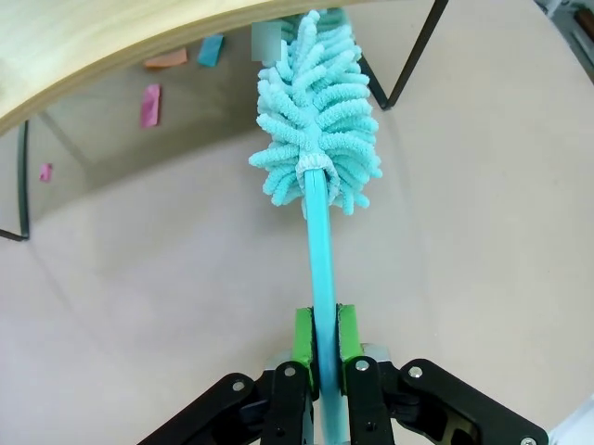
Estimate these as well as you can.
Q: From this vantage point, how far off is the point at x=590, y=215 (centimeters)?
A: 30.4
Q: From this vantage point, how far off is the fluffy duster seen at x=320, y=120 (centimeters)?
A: 14.1
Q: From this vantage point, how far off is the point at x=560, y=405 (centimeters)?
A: 25.5
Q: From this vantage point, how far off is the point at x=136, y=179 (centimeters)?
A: 28.4
